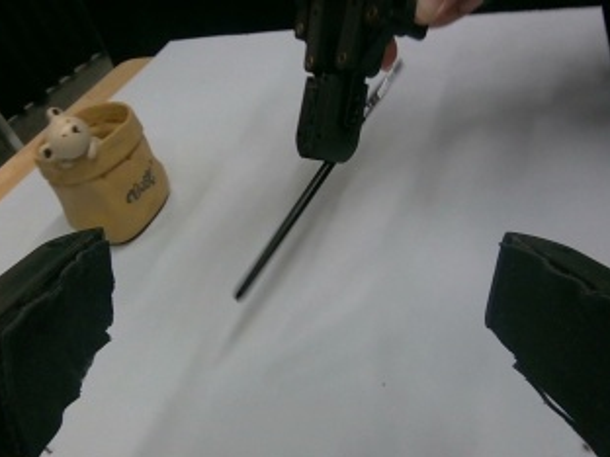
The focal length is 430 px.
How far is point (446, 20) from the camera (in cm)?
17.6
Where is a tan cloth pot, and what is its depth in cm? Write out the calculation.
Position in the image: (112, 188)
Opposite edges: (59, 201), (149, 150)
Size in the image = √((149 - 59)² + (201 - 150)²) = 103 px
Physical size ≈ 7.4 cm
Distance = focal length · physical size / size in the image = 430 · 7.4 / 103 = 30.9 cm
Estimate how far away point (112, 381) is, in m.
0.24
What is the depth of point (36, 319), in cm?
6.8
